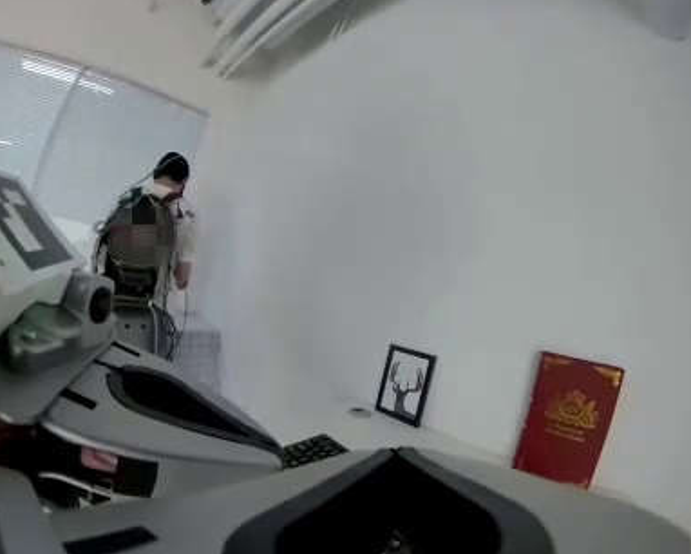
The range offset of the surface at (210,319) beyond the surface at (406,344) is 112cm.
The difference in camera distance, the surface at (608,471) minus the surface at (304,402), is -71cm.
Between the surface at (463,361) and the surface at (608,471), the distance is 43cm.
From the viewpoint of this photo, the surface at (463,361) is 62cm away.
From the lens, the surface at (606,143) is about 45cm away.
